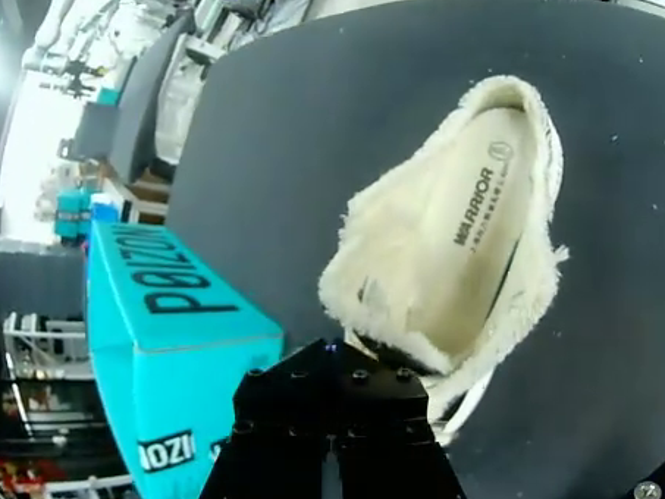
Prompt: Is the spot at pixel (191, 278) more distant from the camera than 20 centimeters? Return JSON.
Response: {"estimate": true}

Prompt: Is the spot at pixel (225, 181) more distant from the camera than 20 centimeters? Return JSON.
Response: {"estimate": true}

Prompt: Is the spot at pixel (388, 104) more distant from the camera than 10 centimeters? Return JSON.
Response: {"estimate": true}

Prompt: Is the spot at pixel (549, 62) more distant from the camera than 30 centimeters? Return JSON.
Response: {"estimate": false}

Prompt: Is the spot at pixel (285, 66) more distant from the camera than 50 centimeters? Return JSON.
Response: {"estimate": false}

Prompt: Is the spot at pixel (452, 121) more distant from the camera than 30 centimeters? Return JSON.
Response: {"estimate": false}

